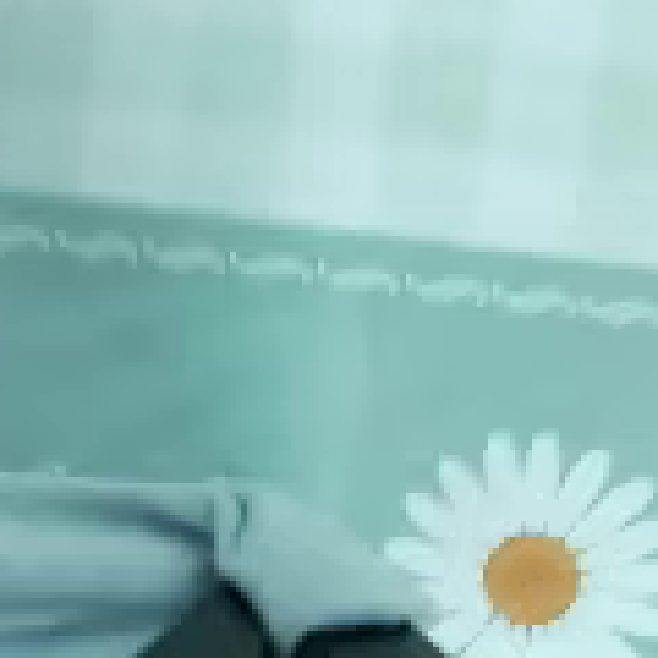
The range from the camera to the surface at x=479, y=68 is 52 cm.
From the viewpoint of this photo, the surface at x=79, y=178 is 52 cm away.
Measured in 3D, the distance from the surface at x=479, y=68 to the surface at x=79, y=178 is 17 cm.
